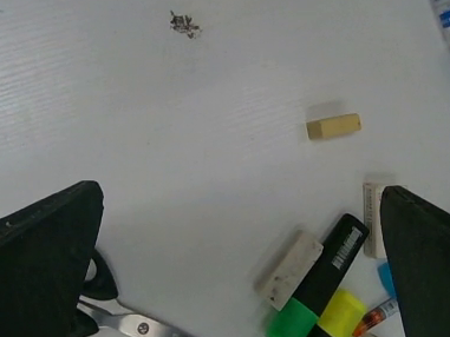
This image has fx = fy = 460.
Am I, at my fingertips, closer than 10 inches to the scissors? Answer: yes
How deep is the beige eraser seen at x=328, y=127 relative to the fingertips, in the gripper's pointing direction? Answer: ~5.0 inches
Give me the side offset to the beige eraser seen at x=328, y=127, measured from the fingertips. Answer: right 2.2 inches
